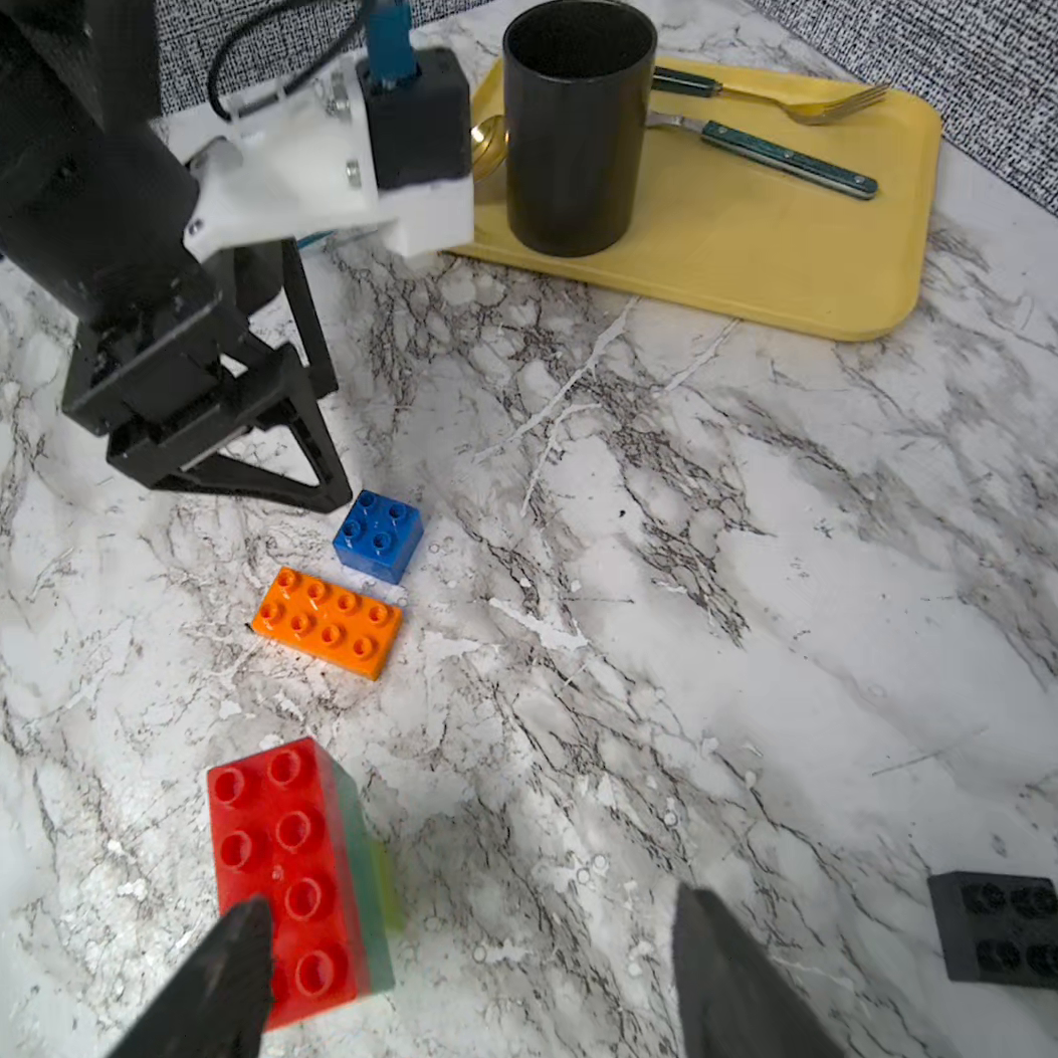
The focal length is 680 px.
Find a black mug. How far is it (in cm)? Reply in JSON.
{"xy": [581, 46], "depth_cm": 38.6}
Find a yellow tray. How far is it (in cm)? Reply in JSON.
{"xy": [748, 243], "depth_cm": 41.8}
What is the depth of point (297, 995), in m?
0.166
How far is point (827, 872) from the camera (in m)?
0.256
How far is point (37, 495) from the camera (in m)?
0.372
